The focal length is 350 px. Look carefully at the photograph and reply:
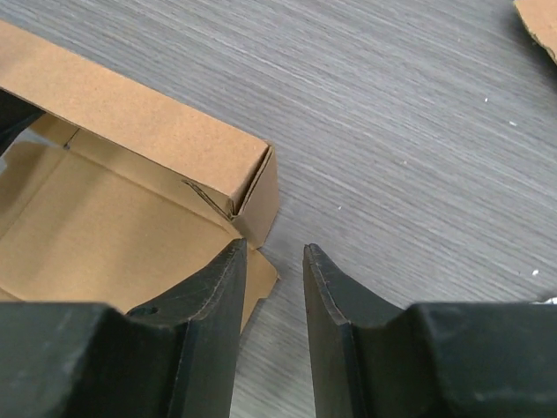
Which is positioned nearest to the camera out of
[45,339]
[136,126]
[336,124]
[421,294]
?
[45,339]

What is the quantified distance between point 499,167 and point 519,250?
49 mm

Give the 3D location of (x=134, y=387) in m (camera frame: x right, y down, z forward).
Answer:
(-0.018, 0.023, 0.043)

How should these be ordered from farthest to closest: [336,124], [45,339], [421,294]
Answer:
[336,124] → [421,294] → [45,339]

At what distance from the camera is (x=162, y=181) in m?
0.195

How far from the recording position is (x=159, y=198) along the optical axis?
193 millimetres

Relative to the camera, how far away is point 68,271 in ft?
0.591

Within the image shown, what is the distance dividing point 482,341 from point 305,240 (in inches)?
6.20

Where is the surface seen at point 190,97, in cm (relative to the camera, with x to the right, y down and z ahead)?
(-5.4, -6.9, 21.2)

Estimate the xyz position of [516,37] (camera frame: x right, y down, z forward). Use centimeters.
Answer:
(15.7, -11.3, 22.5)

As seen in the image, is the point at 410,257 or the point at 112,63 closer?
the point at 410,257

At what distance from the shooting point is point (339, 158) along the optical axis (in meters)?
0.202

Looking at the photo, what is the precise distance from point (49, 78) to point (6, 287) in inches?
4.79

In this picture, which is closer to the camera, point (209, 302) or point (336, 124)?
point (209, 302)

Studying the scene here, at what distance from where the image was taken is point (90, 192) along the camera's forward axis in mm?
192

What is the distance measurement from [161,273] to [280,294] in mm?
64

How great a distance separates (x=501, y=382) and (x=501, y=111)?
0.751 feet

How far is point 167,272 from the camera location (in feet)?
0.596

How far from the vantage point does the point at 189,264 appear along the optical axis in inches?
7.22

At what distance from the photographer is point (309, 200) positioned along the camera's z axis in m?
0.196

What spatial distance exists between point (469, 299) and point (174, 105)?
0.173 metres

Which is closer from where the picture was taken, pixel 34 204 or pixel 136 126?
pixel 136 126

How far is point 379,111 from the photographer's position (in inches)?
8.28
